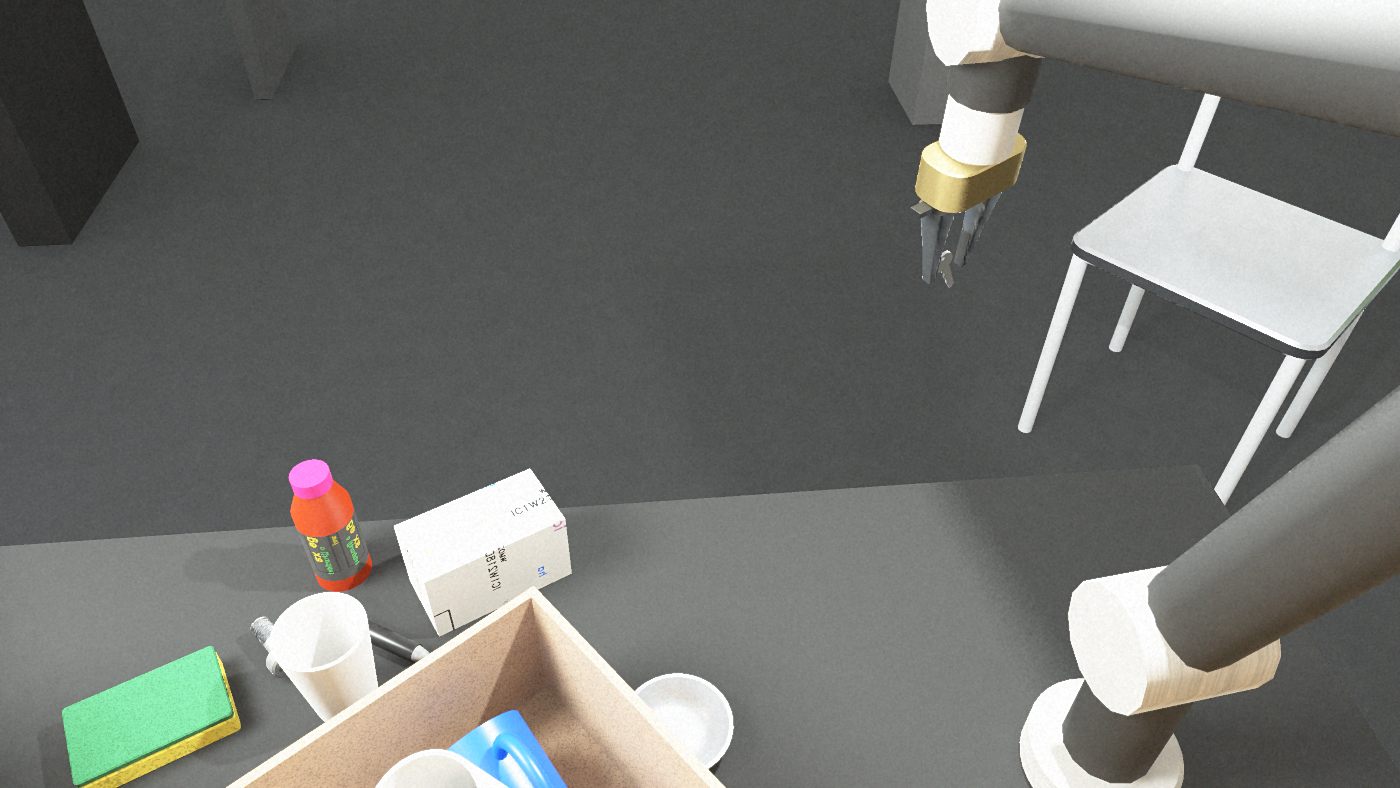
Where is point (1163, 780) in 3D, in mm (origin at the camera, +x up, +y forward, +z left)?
(-268, 682, -321)

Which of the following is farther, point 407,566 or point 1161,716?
point 407,566

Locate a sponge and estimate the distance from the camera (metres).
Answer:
(149,721), 0.715 metres

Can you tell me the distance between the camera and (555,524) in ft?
2.616

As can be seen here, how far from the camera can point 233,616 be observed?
812 millimetres

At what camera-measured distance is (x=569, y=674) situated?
2.302 feet

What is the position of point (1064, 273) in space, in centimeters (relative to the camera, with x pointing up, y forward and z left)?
(30.1, 246.1, -91.1)

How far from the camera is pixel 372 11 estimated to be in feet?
11.943

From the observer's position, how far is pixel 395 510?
6.092 feet

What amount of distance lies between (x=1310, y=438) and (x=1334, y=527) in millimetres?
1877

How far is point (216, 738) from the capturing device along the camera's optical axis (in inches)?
28.65

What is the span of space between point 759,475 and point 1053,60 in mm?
2258

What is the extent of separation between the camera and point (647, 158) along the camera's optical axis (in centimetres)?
286.0

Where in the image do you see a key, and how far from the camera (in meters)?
[945,267], 0.852 meters

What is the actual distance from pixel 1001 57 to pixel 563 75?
9.170 feet

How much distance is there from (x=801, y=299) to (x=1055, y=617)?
1.598 m

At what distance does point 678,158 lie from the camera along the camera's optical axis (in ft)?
9.390

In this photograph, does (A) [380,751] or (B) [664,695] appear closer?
(A) [380,751]

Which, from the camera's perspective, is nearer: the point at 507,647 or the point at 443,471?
the point at 507,647
